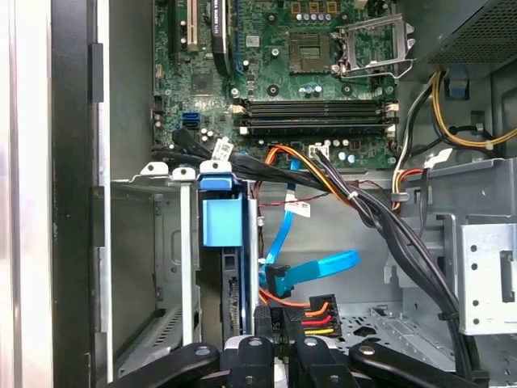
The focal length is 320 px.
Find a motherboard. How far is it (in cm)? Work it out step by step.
Location: (246, 74)
Edge pixels: (155, 84), (395, 84)
Size in pixels = 395 − 155 = 240 px
Physical size ≈ 24.2 cm
Depth = focal length × physical size / size in pixels = 320 × 24.2 / 240 = 32.3 cm
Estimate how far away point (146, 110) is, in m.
0.299
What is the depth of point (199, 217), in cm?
18.2
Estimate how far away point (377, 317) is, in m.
0.315
